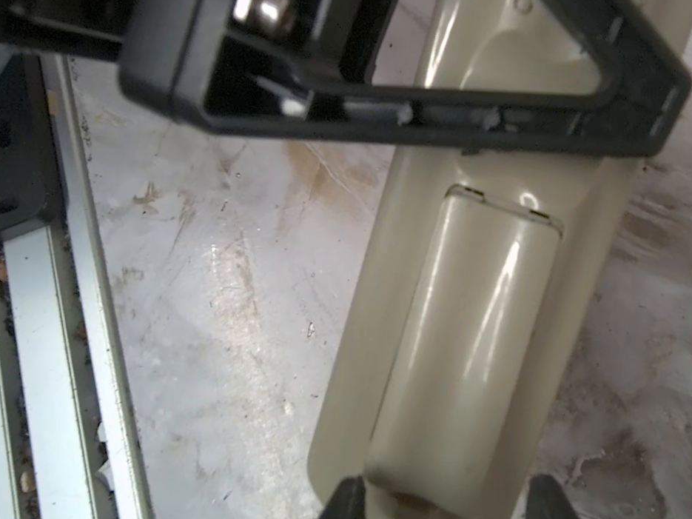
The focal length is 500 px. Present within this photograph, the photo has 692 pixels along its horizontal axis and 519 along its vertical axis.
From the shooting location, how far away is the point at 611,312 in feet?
0.657

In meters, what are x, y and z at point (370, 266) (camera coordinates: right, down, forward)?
(0.006, 0.001, 0.107)

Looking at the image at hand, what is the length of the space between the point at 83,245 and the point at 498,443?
22.1 cm

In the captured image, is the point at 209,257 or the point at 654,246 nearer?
the point at 654,246

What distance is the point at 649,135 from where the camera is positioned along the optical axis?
0.077 m

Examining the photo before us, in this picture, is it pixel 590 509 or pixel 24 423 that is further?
pixel 24 423

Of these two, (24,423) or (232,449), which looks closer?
(232,449)

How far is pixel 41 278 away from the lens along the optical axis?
0.261m

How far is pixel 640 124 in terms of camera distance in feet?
0.254

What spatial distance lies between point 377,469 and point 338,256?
13.4 centimetres

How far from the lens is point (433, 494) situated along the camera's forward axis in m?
0.103

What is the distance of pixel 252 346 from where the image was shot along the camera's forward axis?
0.763ft

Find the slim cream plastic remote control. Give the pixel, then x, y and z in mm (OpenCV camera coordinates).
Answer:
[582,255], at (47, -1, 93)

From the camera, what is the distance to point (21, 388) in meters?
0.261

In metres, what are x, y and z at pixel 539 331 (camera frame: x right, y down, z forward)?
(0.039, 0.013, 0.095)

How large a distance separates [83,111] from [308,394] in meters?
0.174

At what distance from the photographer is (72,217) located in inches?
10.41

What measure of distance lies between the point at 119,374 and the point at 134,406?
15 millimetres
